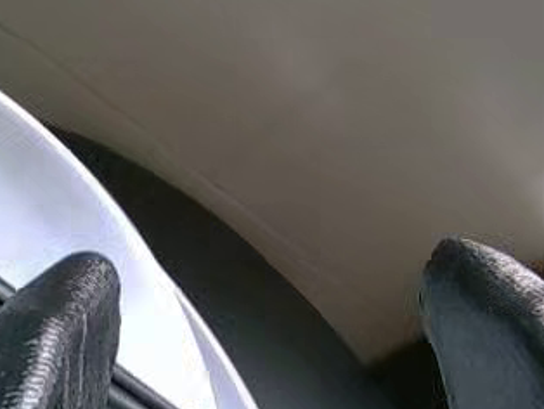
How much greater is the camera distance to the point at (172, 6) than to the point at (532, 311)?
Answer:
Approx. 28cm.
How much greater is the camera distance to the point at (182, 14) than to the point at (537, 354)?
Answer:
Approx. 29cm.
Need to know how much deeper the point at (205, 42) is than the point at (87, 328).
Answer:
Approx. 30cm.
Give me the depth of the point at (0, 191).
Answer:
Approx. 21cm.
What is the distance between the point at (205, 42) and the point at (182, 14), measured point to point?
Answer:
Approx. 2cm.
